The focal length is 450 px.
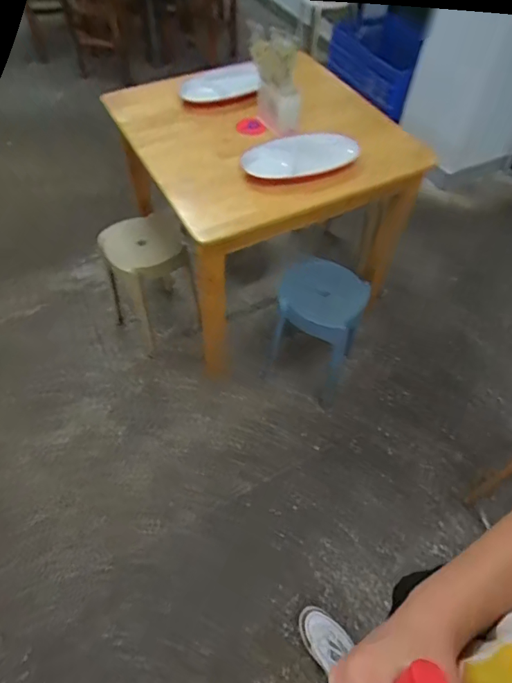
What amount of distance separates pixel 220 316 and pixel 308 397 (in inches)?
17.34

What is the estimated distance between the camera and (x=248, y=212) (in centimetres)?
129.3

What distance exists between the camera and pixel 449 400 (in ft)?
5.59

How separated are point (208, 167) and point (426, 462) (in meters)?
1.16

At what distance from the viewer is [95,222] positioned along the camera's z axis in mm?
1874

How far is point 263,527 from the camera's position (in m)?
1.38

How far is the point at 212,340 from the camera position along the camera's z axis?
61.82 inches

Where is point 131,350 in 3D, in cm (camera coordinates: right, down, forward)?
(-49.1, 3.7, 178.7)

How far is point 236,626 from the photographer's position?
48.22 inches

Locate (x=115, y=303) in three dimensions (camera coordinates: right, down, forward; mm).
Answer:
(-551, -148, 1784)

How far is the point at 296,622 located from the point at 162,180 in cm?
125.4

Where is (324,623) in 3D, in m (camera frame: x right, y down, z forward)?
(0.179, 0.738, 1.192)

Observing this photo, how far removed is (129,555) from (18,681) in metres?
0.37

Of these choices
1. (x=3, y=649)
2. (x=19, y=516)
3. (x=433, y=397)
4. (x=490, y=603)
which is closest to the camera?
(x=490, y=603)

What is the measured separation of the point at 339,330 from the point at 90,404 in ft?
2.94

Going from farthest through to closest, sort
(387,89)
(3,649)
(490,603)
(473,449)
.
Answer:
1. (387,89)
2. (473,449)
3. (3,649)
4. (490,603)

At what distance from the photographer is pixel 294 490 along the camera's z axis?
1.45m

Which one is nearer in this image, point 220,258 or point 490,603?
point 490,603

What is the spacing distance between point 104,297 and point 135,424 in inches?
23.67

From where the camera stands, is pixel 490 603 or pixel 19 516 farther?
pixel 19 516

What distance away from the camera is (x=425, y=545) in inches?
53.85

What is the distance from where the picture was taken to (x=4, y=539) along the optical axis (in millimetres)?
1309
